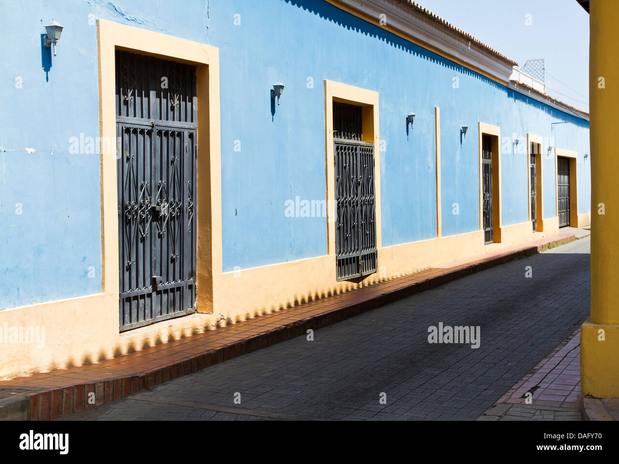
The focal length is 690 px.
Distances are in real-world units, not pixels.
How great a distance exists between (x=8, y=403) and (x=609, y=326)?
14.7ft

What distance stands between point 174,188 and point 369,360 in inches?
116

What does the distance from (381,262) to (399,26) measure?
14.9ft

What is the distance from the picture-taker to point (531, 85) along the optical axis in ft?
79.4

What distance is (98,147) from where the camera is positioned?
21.9 feet

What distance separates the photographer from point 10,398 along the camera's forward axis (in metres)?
5.07

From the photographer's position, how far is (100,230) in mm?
6707

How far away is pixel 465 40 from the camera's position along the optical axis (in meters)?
16.3

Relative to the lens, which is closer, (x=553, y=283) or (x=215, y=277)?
(x=215, y=277)

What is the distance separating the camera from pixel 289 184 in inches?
383

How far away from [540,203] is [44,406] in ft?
68.8

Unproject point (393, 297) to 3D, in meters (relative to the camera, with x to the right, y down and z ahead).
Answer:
(1.32, 1.04, 10.92)

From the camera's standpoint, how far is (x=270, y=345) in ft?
26.2

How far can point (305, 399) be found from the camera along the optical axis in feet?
19.1

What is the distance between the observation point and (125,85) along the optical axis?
7214 mm

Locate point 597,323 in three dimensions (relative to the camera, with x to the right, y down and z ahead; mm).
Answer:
(2213, 706, 5281)

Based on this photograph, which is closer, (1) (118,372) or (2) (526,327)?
(1) (118,372)

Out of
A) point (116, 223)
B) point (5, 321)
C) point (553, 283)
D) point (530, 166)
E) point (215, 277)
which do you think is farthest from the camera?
point (530, 166)

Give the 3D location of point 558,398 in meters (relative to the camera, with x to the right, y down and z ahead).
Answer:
(1.95, 1.31, 5.40)

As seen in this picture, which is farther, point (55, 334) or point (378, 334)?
point (378, 334)

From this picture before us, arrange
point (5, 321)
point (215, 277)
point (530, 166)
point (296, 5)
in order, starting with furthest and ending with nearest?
point (530, 166) → point (296, 5) → point (215, 277) → point (5, 321)

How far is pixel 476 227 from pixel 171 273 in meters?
11.0

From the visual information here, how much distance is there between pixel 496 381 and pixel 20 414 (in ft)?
13.1
